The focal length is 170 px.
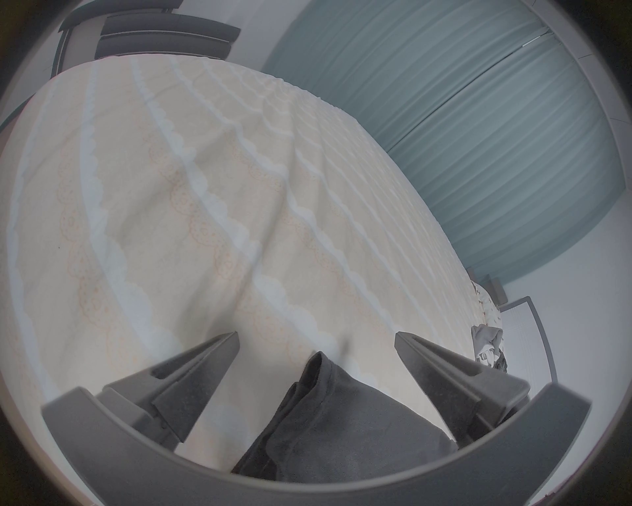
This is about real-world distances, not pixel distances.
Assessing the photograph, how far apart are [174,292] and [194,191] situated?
0.249 feet

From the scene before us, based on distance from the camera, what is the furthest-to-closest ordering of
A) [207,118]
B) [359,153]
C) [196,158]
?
[359,153] → [207,118] → [196,158]

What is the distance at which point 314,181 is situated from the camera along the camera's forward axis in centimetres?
21.1

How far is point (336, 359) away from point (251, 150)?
0.719ft

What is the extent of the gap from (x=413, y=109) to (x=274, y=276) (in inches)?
65.34

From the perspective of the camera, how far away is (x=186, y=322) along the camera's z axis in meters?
0.07

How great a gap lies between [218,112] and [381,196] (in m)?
0.35

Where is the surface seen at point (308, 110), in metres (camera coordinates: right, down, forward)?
(-0.017, -0.407, 0.398)

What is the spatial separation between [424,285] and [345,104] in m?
1.66

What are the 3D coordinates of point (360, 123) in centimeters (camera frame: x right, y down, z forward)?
(39.7, -113.0, 124.0)

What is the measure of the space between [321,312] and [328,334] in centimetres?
1.8

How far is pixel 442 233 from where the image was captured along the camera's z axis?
954 millimetres

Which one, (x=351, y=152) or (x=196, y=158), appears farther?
(x=351, y=152)

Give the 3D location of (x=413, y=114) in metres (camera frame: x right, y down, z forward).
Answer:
(0.789, -1.110, 1.001)

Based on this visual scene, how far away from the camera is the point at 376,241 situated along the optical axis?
245 mm

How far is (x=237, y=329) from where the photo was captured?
0.09m

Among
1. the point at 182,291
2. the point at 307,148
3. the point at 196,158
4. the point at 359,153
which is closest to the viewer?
the point at 182,291

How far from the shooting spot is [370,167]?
1.453 feet

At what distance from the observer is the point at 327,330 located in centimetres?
12.6

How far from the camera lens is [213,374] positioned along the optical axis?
0.202 feet

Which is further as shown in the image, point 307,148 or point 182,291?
point 307,148

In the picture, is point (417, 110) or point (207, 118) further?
point (417, 110)

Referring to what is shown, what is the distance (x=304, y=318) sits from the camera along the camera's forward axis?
12.0 centimetres
